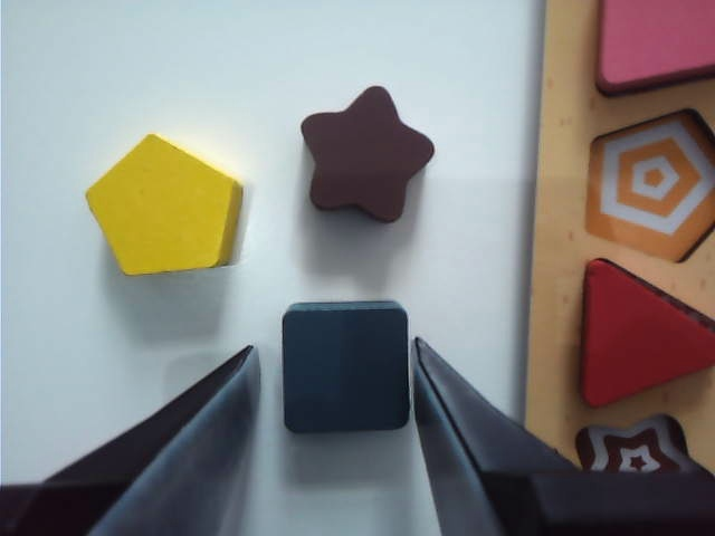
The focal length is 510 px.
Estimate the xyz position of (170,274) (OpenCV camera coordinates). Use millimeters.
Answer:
(-53, 2, 139)

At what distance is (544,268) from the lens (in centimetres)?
13.4

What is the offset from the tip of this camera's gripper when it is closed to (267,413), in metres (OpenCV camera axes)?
(-0.019, 0.017, 0.005)

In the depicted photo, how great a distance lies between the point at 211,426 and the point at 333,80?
0.091 m

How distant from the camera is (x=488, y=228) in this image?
0.449 ft

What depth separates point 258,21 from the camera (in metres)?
0.136

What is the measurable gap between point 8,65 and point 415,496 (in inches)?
6.44

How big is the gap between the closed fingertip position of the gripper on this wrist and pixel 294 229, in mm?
36

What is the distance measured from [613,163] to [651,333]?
0.143 feet

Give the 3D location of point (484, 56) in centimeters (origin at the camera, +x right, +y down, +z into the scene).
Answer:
(3.1, -5.6, 13.4)

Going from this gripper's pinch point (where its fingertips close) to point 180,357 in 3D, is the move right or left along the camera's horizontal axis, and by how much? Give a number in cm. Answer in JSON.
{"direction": "left", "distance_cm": 4.3}

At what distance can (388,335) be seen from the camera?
0.422ft

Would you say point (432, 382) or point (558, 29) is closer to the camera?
point (432, 382)

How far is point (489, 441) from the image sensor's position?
0.088 metres

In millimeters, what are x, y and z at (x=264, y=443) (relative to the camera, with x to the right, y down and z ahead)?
(-28, 49, 142)

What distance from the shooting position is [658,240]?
0.129 metres

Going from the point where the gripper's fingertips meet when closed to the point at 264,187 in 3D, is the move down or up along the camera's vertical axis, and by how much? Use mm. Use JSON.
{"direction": "up", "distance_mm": 46}

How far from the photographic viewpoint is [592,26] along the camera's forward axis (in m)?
0.127

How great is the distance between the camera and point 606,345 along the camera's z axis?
0.411 ft

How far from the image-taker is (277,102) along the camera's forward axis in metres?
0.137

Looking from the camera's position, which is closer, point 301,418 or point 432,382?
point 432,382

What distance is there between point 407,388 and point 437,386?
23mm

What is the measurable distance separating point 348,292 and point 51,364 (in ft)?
0.280

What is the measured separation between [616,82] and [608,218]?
1.30 inches
